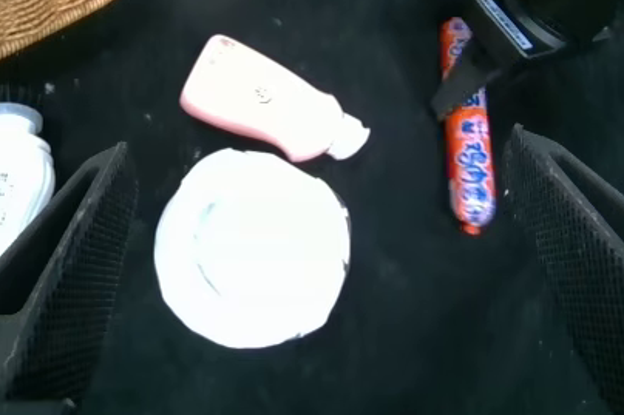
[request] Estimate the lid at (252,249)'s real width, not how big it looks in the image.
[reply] I'd estimate 9.7 cm.
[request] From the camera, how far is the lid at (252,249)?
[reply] 25.3 cm, roughly.
